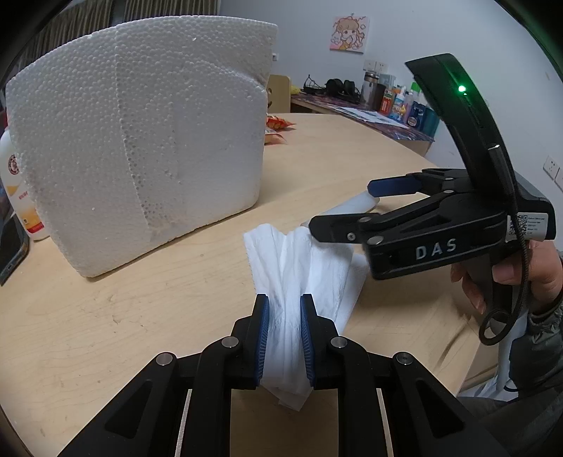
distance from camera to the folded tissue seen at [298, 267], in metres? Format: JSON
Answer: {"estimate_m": 0.135}
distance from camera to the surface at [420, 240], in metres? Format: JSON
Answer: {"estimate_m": 0.077}
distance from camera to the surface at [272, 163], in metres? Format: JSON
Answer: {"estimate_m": 0.268}
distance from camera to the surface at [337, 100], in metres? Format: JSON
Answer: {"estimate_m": 0.926}
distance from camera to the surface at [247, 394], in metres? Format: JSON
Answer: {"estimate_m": 0.093}
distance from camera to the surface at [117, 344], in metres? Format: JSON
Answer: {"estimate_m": 0.095}
